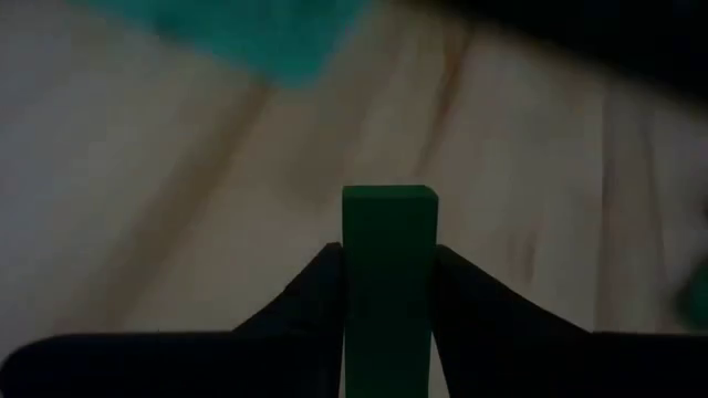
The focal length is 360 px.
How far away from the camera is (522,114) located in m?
0.292

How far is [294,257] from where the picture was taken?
208 millimetres

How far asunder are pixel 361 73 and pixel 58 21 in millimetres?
244

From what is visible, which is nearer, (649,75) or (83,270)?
(83,270)

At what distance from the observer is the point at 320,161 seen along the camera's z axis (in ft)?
0.801

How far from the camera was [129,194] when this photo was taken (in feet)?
0.707

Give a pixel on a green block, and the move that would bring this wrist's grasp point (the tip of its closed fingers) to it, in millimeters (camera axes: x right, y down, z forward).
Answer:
(387,237), offset (-2, -10, -17)

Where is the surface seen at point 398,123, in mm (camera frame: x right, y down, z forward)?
(32, -60, 270)

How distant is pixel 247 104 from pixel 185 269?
12.8 centimetres

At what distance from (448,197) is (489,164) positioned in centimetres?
4.7

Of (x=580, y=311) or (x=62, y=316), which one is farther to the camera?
(x=580, y=311)

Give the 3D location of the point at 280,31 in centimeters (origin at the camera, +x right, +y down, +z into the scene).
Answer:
(-6.2, -14.0, 29.2)

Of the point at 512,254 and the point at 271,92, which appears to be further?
the point at 271,92

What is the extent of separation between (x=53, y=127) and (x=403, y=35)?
279mm

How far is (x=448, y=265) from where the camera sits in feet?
0.291

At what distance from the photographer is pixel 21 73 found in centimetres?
25.2

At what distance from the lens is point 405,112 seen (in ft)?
0.910

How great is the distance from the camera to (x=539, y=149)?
0.275m
